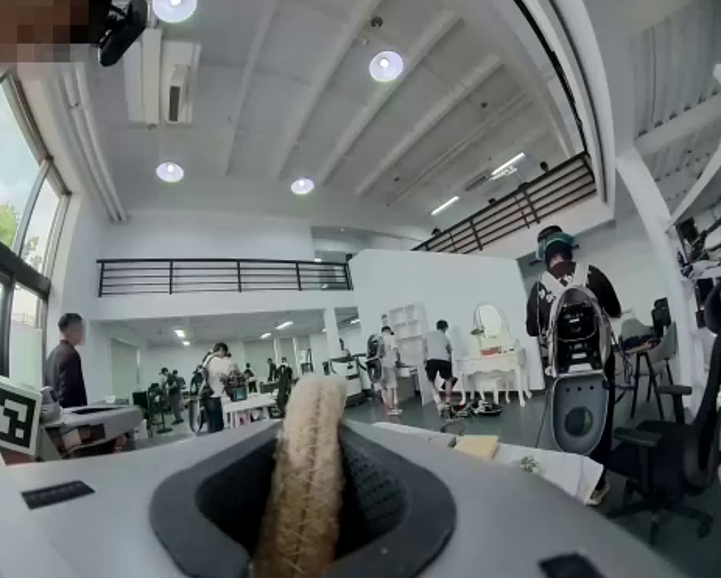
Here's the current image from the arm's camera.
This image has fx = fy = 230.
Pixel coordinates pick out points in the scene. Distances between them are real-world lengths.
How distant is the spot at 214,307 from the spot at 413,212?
26 feet.

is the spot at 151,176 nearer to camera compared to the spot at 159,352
Yes.

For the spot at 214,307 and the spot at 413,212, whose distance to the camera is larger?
The spot at 413,212.

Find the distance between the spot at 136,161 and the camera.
11 feet.

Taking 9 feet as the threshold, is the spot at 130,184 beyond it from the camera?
Yes.

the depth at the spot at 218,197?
16 feet.

